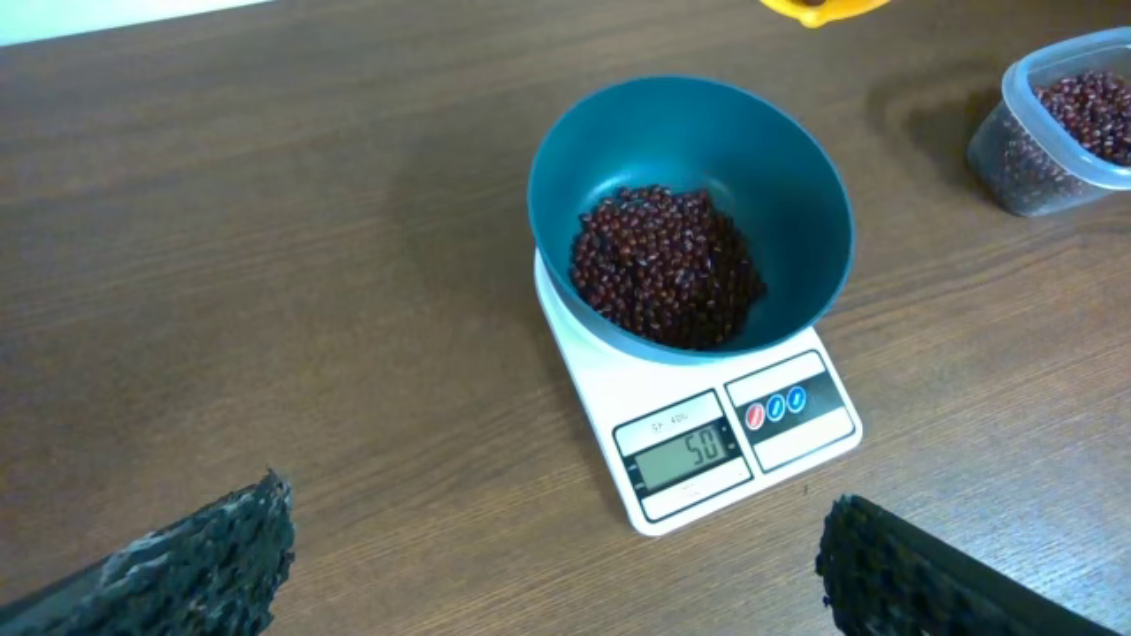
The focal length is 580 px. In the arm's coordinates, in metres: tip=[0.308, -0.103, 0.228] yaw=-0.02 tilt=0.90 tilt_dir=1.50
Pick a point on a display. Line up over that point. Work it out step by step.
Display: at (693, 451)
Where the gripper would land: (534, 569)
Offset right in the image ≈ 0.089 m
Offset up in the image ≈ 0.062 m
Image right, in the arm's axes = (cos(yaw), sin(yaw)) = (cos(-0.02), sin(-0.02)) = (1.000, -0.020)
Image up, in the arm's axes = (-sin(yaw), cos(yaw)) = (0.020, 1.000)
Move = offset right × image right + offset up × image up = 0.089 × (1.000, -0.020) + 0.062 × (0.020, 1.000) = (0.090, 0.060) m
Goal = tip + move = (0.308, -0.103) + (0.090, 0.060) = (0.398, -0.043) m
Length of the move = √(0.090² + 0.060²) = 0.108 m
Already lined up (within 0.02 m)? 0.108 ≥ 0.02, so no
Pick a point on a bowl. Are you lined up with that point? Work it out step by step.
Bowl: at (684, 133)
Where the gripper would land: (534, 569)
Offset right in the image ≈ 0.084 m
Offset up in the image ≈ 0.244 m
Image right, in the arm's axes = (cos(yaw), sin(yaw)) = (cos(-0.02), sin(-0.02)) = (1.000, -0.020)
Image up, in the arm's axes = (-sin(yaw), cos(yaw)) = (0.020, 1.000)
Move = offset right × image right + offset up × image up = 0.084 × (1.000, -0.020) + 0.244 × (0.020, 1.000) = (0.089, 0.242) m
Goal = tip + move = (0.308, -0.103) + (0.089, 0.242) = (0.397, 0.139) m
Length of the move = √(0.089² + 0.242²) = 0.258 m
Lined up (within 0.02 m)? 0.258 ≥ 0.02, so no
